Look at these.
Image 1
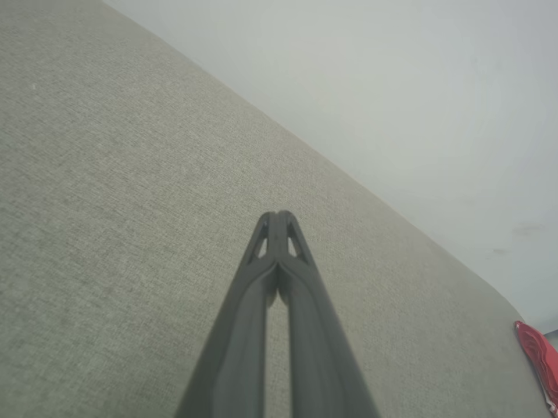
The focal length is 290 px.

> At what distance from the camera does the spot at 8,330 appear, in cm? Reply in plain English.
Its depth is about 13.0 centimetres.
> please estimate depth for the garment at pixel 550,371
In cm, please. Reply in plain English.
39.6 centimetres or so.
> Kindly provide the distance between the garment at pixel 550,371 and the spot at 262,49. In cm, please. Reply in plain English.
They're about 74.2 centimetres apart.
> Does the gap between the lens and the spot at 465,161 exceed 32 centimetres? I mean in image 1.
yes
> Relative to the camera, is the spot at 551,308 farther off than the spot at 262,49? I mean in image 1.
yes
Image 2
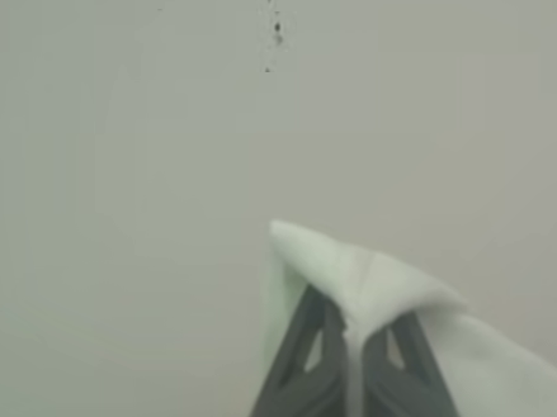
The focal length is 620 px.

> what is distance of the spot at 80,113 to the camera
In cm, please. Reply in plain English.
The spot at 80,113 sits about 38.4 centimetres away.
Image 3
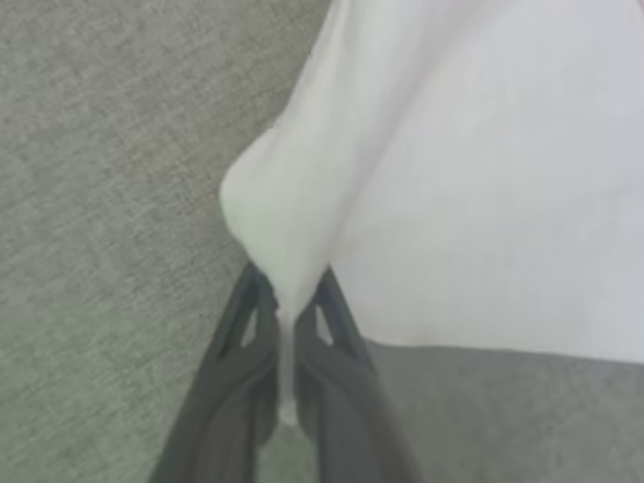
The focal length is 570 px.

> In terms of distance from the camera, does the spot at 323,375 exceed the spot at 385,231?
no
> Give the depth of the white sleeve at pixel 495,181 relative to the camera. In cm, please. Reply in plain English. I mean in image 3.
12.4 centimetres, roughly.
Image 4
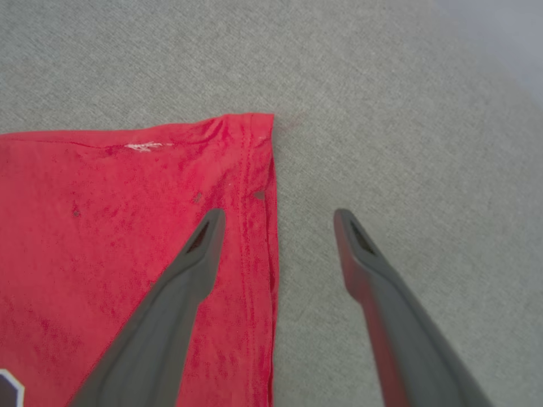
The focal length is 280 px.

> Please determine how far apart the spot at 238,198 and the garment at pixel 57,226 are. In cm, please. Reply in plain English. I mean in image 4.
I'd say 11.0 centimetres.
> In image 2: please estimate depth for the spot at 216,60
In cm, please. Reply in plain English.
About 39.2 centimetres from the camera.
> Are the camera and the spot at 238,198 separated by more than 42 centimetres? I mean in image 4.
no
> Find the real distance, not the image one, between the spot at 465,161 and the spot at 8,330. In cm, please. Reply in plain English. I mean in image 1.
That's roughly 77.9 centimetres.
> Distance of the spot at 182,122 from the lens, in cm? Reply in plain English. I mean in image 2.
It's 39.3 centimetres away.
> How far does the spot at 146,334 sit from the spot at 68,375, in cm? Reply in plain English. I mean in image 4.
15.9 centimetres
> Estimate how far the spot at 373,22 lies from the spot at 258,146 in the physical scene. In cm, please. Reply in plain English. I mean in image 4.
About 13.1 centimetres apart.
